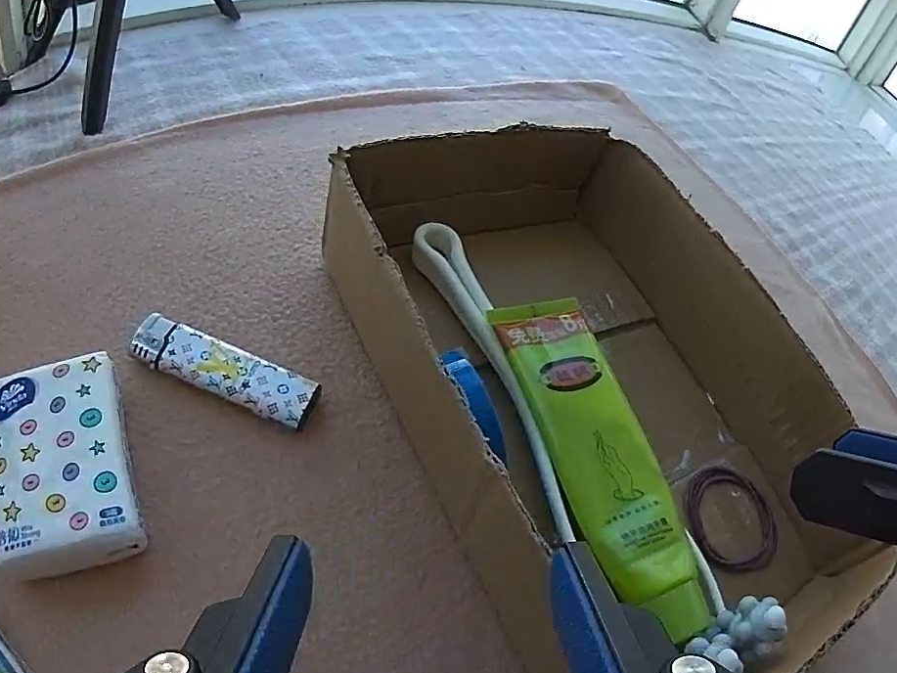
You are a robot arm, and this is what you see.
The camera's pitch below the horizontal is 49 deg.
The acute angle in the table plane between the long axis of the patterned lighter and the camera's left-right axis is 18 deg.
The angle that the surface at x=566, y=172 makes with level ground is 85 deg.
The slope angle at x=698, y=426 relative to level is 3 deg.
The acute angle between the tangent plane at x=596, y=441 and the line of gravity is 79 deg.
